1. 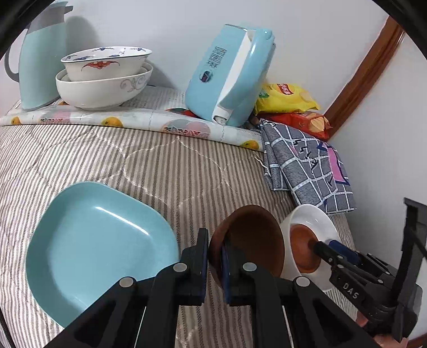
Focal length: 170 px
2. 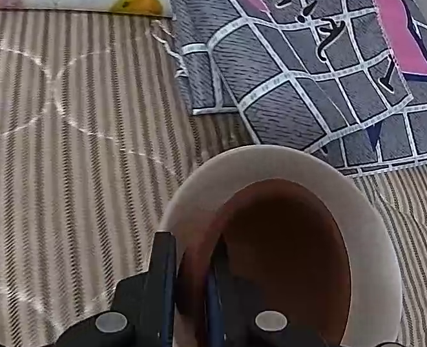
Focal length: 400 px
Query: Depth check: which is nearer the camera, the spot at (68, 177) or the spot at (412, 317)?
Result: spot at (68, 177)
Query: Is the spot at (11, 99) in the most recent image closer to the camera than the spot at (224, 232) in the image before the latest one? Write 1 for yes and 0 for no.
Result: 0
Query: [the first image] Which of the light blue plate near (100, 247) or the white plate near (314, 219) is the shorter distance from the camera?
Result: light blue plate
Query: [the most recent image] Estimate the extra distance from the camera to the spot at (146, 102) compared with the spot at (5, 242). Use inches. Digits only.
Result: 2.9
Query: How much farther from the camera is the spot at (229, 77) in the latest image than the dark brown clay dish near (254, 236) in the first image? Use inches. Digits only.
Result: 3.7
